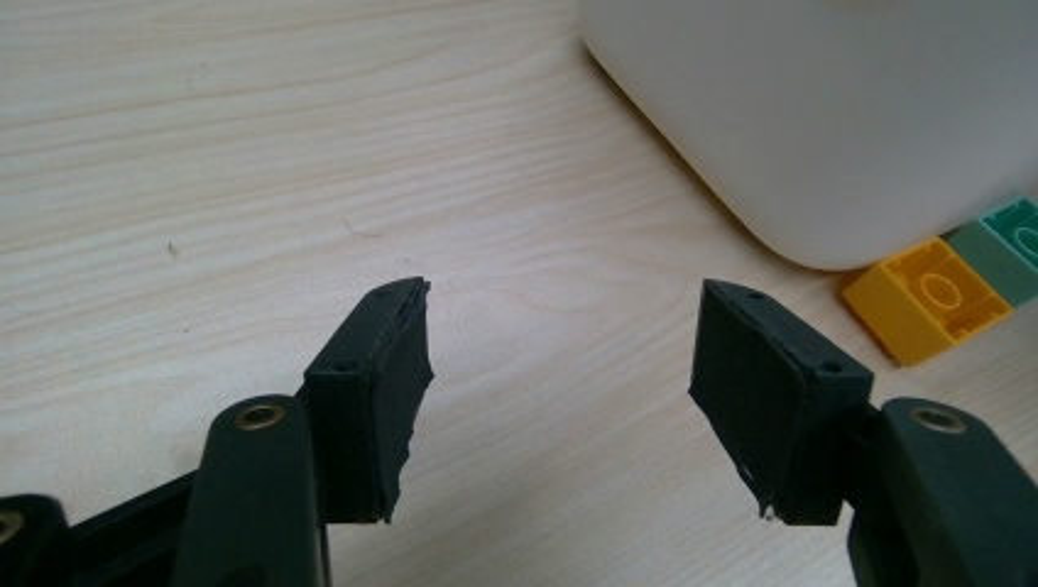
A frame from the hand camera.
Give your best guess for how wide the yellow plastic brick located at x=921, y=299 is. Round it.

Around 4 cm.

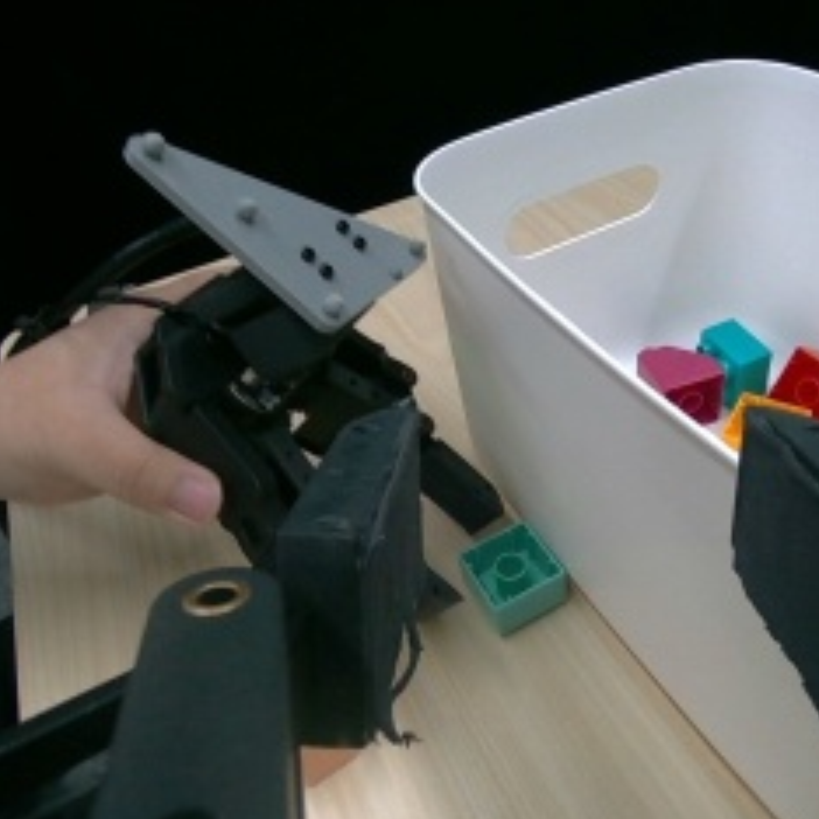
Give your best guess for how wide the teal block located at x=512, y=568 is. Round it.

Around 3 cm.

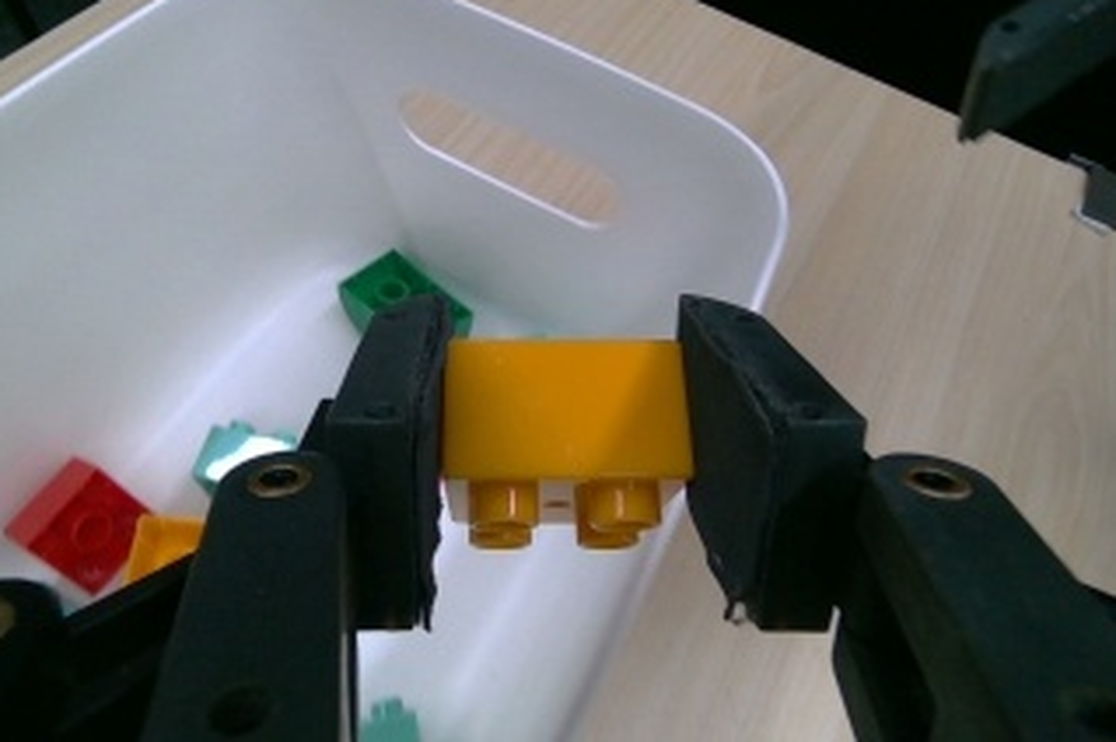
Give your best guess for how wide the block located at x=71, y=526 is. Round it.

Around 3 cm.

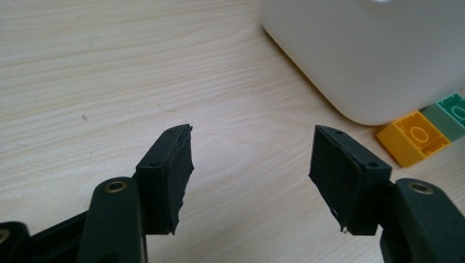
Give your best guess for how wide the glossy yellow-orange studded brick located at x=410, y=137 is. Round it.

Around 4 cm.

